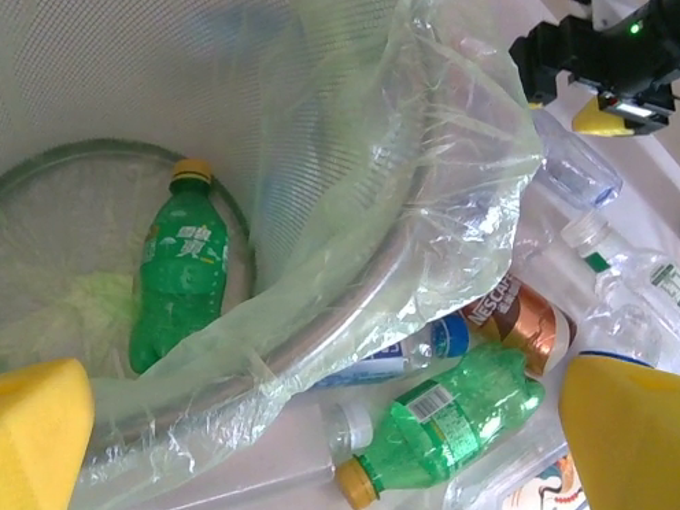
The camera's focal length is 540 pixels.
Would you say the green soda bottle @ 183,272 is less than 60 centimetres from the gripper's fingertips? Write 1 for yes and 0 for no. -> 1
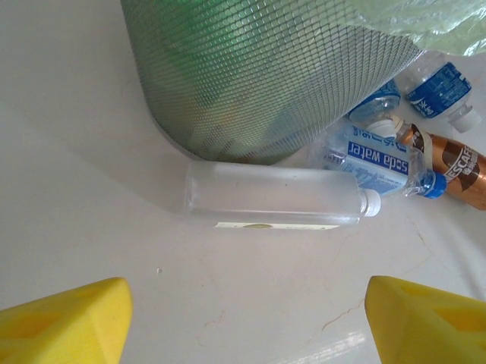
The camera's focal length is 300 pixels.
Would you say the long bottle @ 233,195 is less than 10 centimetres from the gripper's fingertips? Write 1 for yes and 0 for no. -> 0
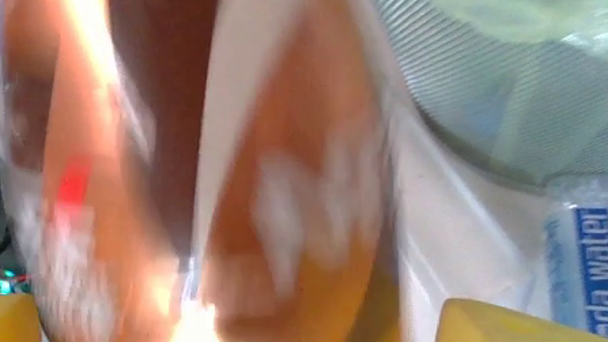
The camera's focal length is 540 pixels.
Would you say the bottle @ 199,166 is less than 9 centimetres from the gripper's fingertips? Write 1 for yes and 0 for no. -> 1
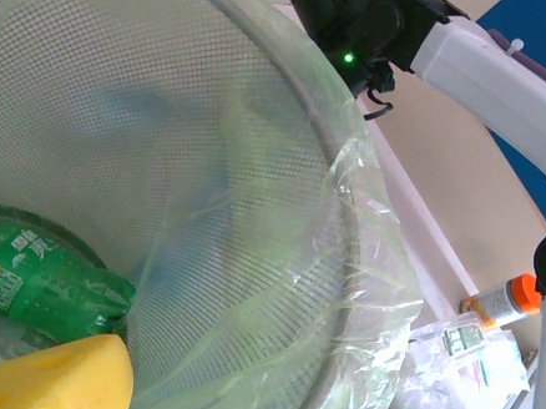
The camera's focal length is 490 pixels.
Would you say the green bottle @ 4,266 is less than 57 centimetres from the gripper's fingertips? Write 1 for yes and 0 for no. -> 1
